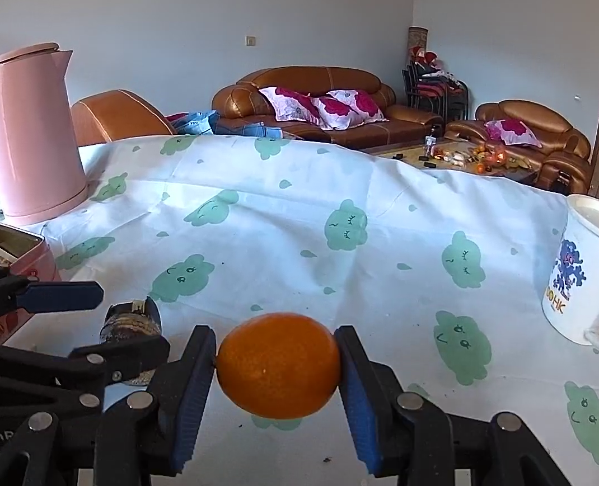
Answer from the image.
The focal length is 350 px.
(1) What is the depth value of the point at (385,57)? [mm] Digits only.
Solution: 3689
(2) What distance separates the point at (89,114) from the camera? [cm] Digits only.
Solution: 119.3
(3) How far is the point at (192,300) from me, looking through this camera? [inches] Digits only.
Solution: 9.7
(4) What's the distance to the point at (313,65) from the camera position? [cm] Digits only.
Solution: 309.1
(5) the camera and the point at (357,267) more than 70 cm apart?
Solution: no
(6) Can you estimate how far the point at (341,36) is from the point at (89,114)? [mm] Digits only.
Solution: 2890
